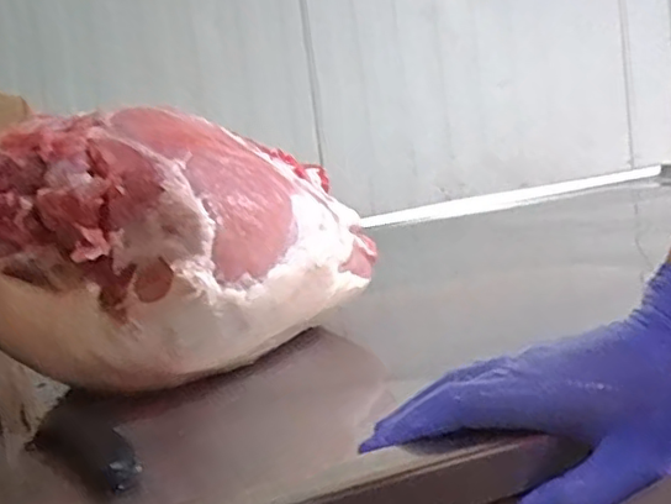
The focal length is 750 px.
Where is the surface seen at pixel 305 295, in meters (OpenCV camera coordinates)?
(-0.024, 0.035, 0.597)

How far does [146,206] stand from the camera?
51.7cm

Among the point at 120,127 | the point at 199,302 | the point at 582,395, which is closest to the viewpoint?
the point at 582,395

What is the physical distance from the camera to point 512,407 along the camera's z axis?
0.38 metres

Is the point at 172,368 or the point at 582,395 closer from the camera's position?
the point at 582,395

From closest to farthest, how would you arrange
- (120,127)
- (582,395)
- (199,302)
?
(582,395)
(199,302)
(120,127)

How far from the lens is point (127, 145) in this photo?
0.54 meters

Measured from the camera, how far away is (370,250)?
0.71 metres

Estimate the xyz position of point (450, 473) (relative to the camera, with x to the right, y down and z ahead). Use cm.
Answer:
(5.6, 10.8, 36.5)

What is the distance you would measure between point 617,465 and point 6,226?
431mm

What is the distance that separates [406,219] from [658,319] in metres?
1.12

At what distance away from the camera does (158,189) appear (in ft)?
1.68

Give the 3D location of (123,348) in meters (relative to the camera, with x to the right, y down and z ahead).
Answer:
(-0.155, 0.071, 0.541)

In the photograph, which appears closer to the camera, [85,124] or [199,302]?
[199,302]

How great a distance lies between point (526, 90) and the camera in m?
1.83

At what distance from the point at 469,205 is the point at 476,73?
35.9cm

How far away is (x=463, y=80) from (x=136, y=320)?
1378 millimetres

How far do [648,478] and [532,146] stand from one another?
5.062 ft

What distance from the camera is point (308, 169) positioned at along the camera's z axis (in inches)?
30.06

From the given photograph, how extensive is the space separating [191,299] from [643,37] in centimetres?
178.4

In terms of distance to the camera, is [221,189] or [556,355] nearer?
[556,355]

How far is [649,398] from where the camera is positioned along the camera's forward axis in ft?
1.21

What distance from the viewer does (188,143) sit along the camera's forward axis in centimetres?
54.6
